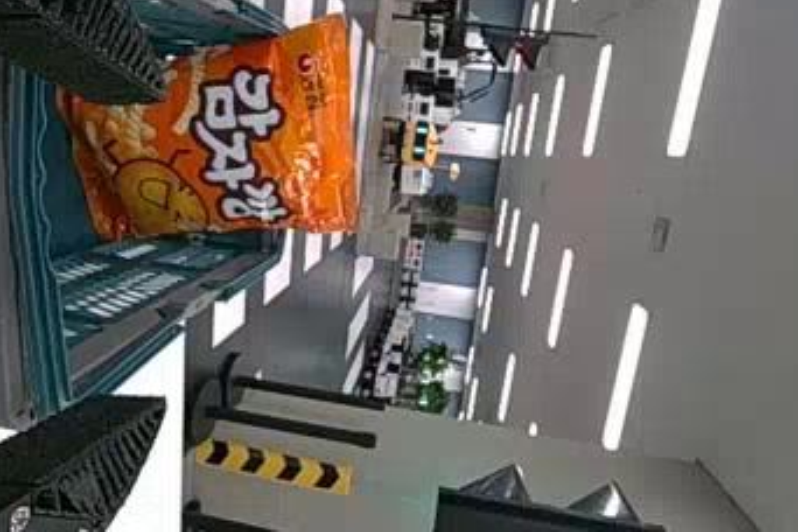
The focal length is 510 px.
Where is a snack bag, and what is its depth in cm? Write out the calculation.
Pixel: (225, 159)
Edge pixels: (73, 142), (348, 123)
Size in the image = √((348 − 73)² + (142 − 123)²) = 276 px
Physical size ≈ 21.4 cm
Depth = focal length × physical size ÷ size in the image = 510 × 21.4 ÷ 276 = 39.5 cm
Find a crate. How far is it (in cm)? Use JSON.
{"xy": [43, 313], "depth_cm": 18.9}
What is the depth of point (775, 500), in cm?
224.9
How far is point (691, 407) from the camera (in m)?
3.000
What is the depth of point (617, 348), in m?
4.248
